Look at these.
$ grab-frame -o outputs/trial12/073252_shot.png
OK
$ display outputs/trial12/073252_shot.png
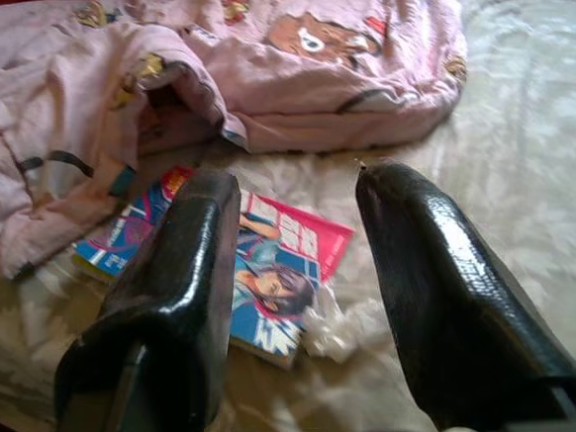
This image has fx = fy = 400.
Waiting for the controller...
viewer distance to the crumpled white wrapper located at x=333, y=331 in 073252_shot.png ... 305 mm
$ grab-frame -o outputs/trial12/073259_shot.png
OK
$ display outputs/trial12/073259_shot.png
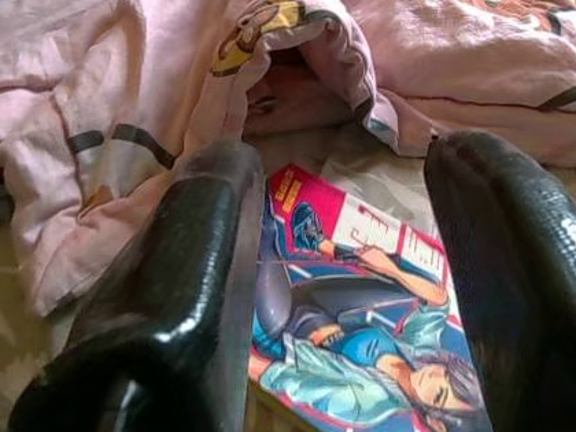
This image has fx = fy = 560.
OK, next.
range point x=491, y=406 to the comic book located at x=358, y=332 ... 237 mm
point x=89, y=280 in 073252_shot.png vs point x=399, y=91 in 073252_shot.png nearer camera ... point x=89, y=280 in 073252_shot.png
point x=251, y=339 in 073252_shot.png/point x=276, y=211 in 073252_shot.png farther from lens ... point x=276, y=211 in 073252_shot.png
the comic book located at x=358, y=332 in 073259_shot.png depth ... 312 mm
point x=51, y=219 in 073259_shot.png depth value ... 356 mm
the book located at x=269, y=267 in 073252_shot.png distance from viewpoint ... 351 mm
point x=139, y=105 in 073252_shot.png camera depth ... 374 mm
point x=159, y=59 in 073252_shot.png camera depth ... 379 mm
